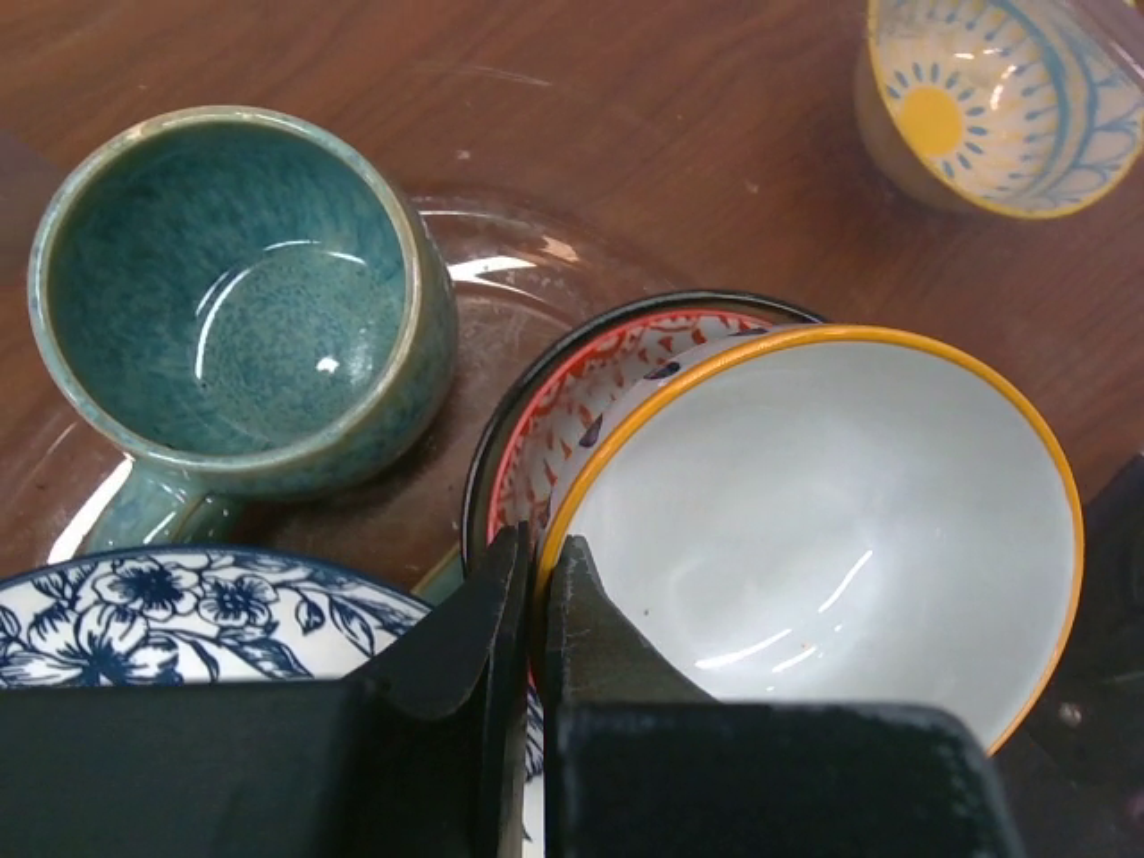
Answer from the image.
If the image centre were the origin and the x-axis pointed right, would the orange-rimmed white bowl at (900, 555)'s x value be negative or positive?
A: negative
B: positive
B: positive
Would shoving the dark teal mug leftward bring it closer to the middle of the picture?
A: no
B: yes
A: no
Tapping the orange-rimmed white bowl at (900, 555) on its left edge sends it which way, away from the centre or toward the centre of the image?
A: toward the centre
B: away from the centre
B: away from the centre
